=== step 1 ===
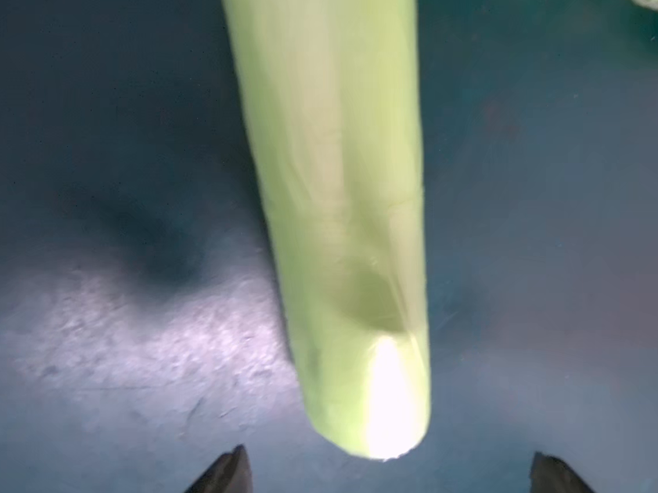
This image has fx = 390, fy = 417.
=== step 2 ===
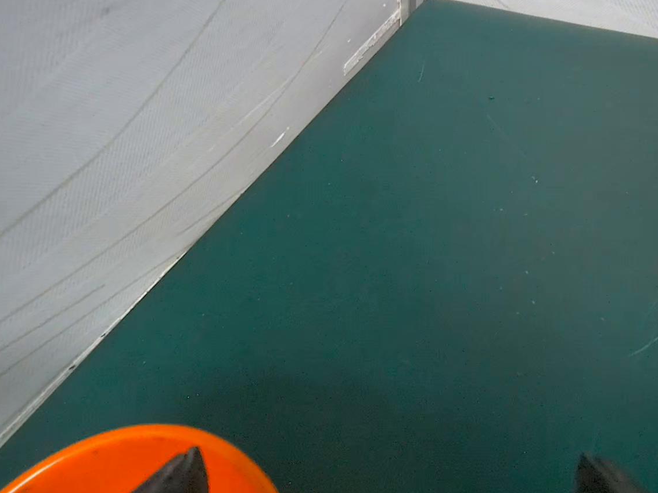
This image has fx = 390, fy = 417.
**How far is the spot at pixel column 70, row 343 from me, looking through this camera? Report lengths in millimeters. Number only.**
262

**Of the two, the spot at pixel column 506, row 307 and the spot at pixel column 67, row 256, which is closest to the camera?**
spot at pixel column 506, row 307

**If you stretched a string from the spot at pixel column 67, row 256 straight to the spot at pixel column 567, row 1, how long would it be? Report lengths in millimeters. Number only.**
473

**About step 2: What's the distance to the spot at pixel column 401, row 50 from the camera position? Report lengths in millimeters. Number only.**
372

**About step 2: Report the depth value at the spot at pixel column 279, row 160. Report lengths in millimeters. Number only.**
296

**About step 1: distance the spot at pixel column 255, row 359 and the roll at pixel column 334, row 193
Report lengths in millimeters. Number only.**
78

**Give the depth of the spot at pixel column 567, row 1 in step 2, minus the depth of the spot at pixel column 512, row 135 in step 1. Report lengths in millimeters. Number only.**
205

